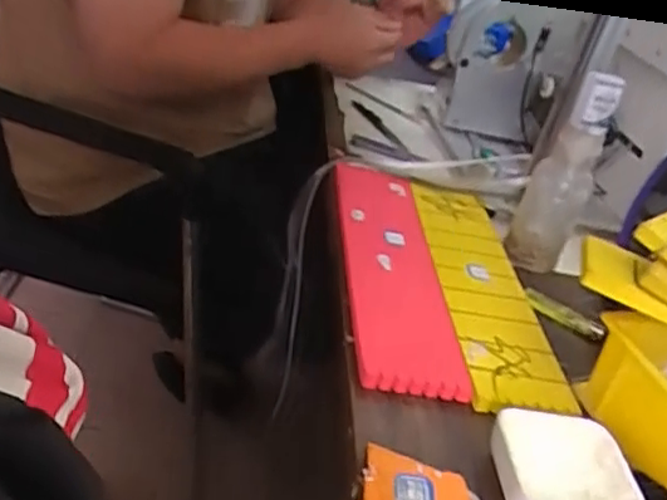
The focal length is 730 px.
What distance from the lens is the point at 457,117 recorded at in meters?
0.971

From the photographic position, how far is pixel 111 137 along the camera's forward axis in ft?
2.720

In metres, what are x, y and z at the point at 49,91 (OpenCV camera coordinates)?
(-0.361, -0.202, 0.932)

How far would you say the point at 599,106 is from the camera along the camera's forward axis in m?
0.663

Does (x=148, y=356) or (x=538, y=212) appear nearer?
(x=538, y=212)

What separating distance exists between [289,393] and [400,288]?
501 millimetres

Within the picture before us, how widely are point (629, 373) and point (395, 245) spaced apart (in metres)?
0.255

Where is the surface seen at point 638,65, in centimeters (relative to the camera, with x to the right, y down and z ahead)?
(32.7, -19.7, 78.1)

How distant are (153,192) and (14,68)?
0.270m

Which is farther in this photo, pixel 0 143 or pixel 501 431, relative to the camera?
pixel 0 143

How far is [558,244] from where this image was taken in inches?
29.10

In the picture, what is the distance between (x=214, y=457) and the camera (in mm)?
1230

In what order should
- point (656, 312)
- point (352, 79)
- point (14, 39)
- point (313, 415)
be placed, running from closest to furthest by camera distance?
point (656, 312), point (14, 39), point (352, 79), point (313, 415)

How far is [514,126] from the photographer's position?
3.341 ft

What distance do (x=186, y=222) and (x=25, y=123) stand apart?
218mm

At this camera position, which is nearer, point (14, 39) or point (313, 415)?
point (14, 39)

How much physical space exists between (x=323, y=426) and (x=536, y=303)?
1.783ft

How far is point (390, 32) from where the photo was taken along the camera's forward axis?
0.946m

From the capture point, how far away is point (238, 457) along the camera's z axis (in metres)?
1.215

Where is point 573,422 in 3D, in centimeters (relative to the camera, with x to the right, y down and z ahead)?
(16.2, 11.6, 49.1)

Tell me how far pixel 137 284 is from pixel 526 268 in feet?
1.742

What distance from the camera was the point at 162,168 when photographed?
84.3 cm

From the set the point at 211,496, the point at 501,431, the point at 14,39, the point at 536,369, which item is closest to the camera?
the point at 501,431
